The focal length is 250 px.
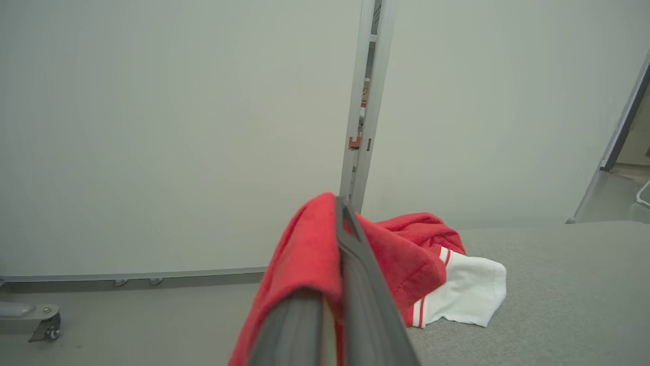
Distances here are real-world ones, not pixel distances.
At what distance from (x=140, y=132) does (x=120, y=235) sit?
0.290 metres

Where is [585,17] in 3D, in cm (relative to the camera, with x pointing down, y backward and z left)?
(-49.5, -68.4, -78.0)

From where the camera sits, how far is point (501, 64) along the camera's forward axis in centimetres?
68.7

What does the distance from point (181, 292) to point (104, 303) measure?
0.656ft

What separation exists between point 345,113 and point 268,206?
0.329 metres

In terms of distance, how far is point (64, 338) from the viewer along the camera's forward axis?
56.7 cm

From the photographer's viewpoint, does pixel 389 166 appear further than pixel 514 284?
Yes

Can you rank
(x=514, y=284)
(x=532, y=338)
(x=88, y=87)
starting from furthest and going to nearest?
(x=88, y=87)
(x=514, y=284)
(x=532, y=338)

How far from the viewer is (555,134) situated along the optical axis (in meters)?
0.814

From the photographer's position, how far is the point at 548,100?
762 millimetres

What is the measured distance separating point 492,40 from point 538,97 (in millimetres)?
260

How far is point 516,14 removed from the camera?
2.101 feet

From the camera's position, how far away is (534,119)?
2.545 ft

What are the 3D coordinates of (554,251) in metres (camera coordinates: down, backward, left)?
(0.131, -0.458, -0.439)

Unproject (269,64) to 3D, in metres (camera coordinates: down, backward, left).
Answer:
(-0.276, -0.574, 0.127)

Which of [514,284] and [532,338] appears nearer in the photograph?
[532,338]

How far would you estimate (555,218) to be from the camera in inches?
37.64

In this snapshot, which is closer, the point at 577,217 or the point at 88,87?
the point at 88,87

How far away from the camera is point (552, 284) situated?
1.200ft

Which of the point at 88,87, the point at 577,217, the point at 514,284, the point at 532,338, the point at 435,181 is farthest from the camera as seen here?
the point at 577,217

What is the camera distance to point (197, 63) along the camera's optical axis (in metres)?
0.541

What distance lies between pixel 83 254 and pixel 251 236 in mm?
444

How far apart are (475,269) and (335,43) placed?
0.547 m
